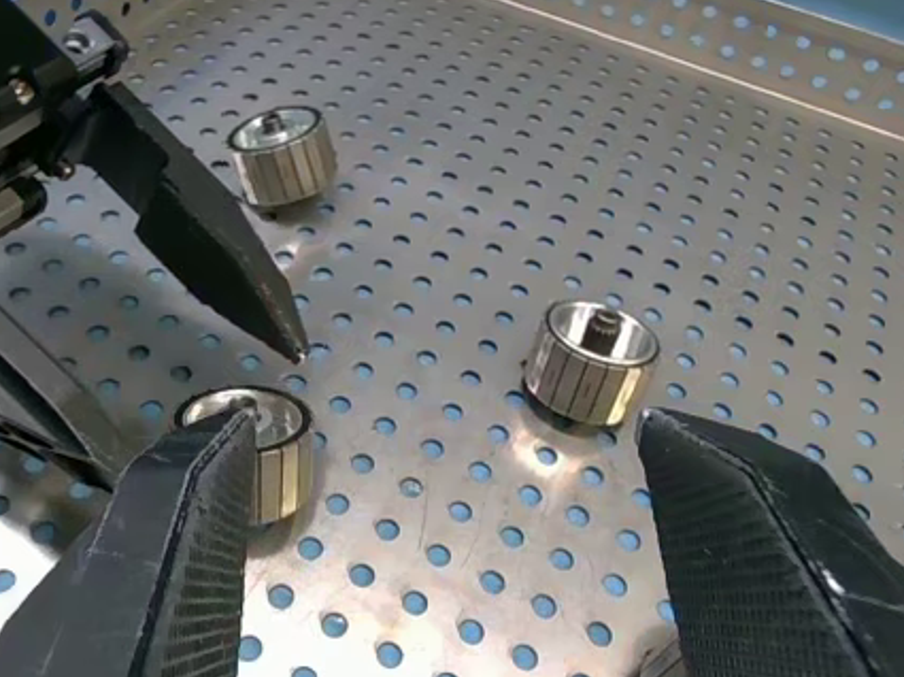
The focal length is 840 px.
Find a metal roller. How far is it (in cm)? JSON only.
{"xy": [588, 369], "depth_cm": 23.5}
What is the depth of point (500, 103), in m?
0.363
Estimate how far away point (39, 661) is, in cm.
6.3
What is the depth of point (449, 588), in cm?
21.3
